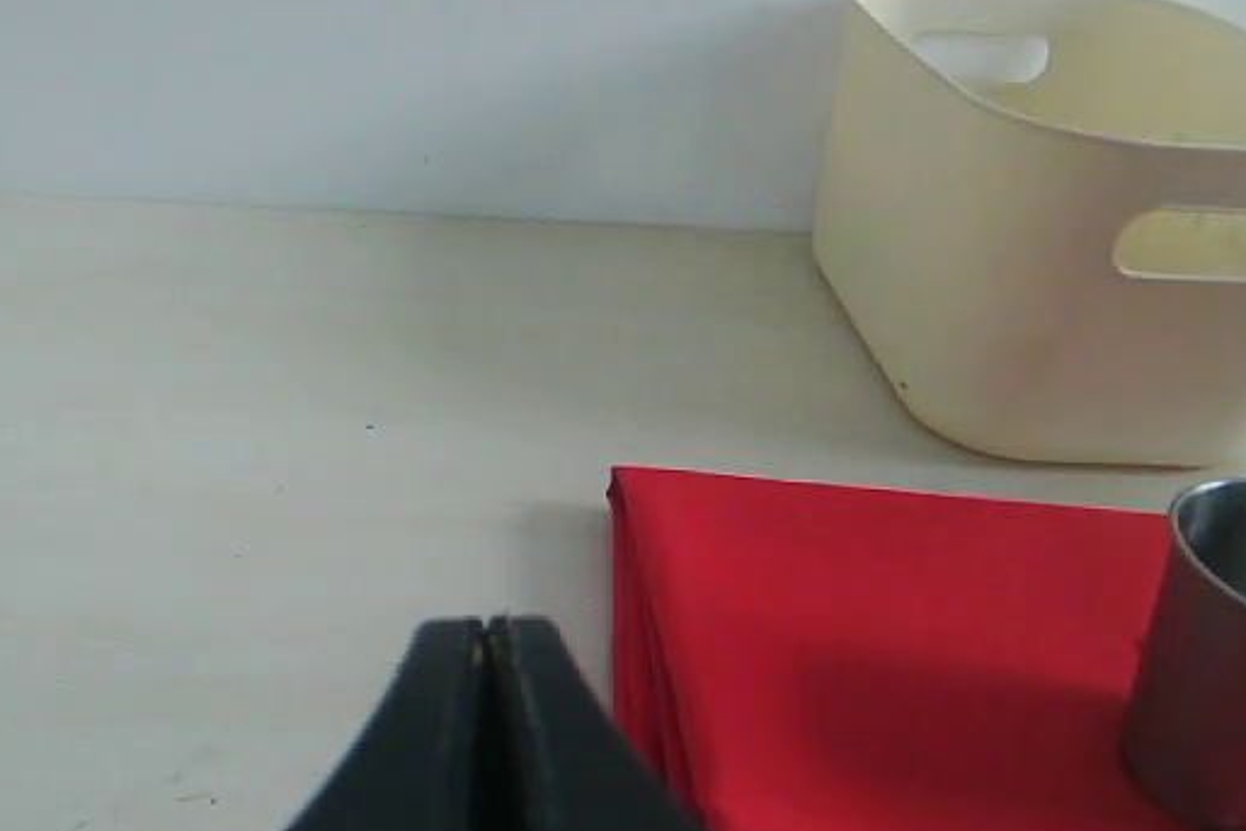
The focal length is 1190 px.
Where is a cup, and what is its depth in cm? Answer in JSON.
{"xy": [1191, 725], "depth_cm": 30.6}
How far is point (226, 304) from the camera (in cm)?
58.0
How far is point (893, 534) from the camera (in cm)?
41.1
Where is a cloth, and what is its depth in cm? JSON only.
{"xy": [873, 682], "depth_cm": 35.0}
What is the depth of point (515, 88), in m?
0.641
